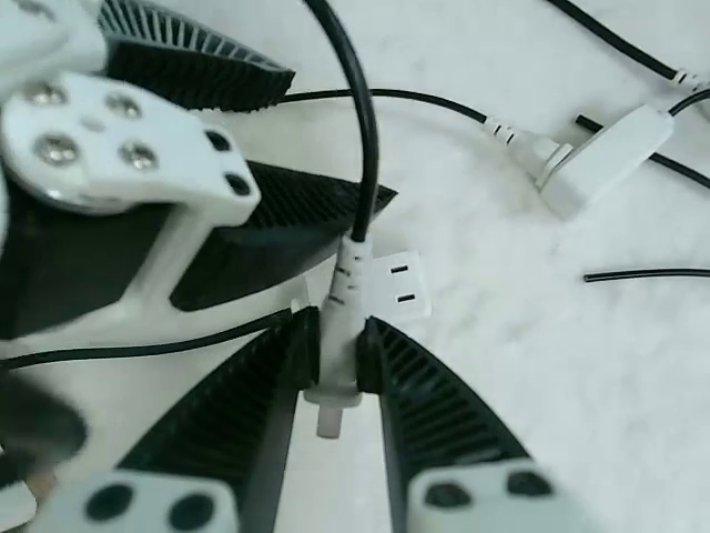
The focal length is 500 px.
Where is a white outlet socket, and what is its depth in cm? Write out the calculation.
Location: (395, 283)
Edge pixels: (390, 255), (403, 322)
Apparent size = √((403 - 390)² + (322 - 255)²) = 68 px
Real size ≈ 3.0 cm
Distance = focal length · real size / apparent size = 500 · 3.0 / 68 = 22.1 cm
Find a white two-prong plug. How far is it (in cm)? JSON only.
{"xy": [331, 389], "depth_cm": 13.1}
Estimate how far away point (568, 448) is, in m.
0.20
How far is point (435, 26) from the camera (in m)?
0.27
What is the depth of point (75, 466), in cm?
21.0
